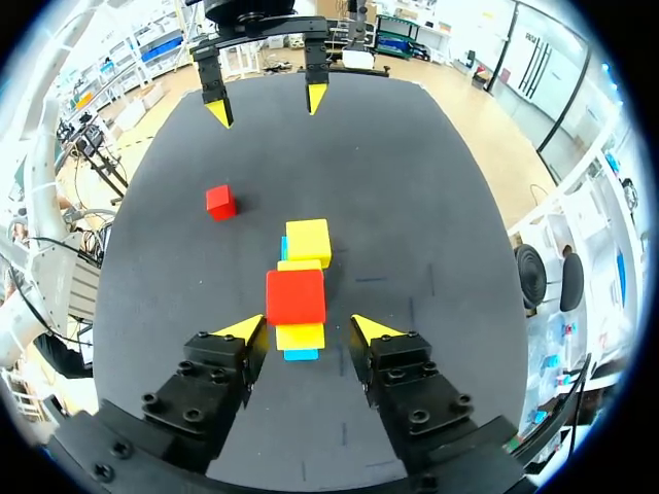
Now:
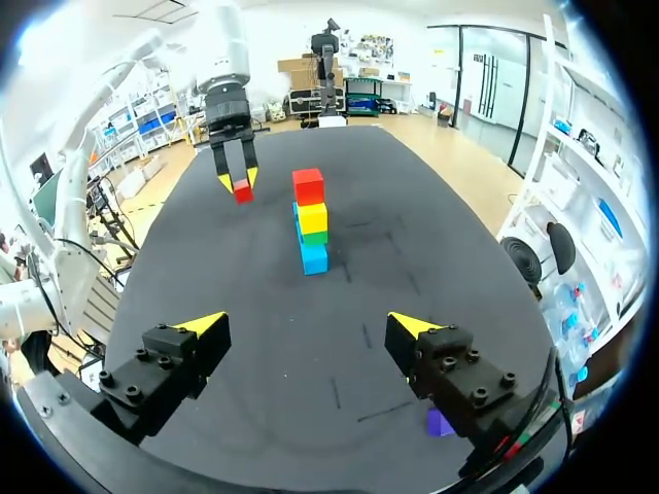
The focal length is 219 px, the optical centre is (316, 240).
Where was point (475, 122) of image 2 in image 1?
[511, 95]
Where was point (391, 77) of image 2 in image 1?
[430, 25]
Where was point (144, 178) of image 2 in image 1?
[145, 108]
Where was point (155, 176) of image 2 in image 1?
[157, 104]
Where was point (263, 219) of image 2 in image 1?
[238, 242]
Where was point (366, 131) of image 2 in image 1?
[403, 89]
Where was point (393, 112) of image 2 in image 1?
[426, 59]
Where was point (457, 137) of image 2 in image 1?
[489, 102]
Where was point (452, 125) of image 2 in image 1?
[487, 89]
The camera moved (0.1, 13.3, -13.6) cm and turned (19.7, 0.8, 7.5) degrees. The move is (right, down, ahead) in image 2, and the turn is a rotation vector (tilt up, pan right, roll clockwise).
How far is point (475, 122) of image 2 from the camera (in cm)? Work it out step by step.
Same point in image 1: (511, 95)
Lens distortion: too large to triangulate
Depth ~ 281.9 cm
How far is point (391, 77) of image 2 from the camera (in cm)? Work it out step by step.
Same point in image 1: (430, 25)
Lens distortion: too large to triangulate
Depth ~ 340.4 cm
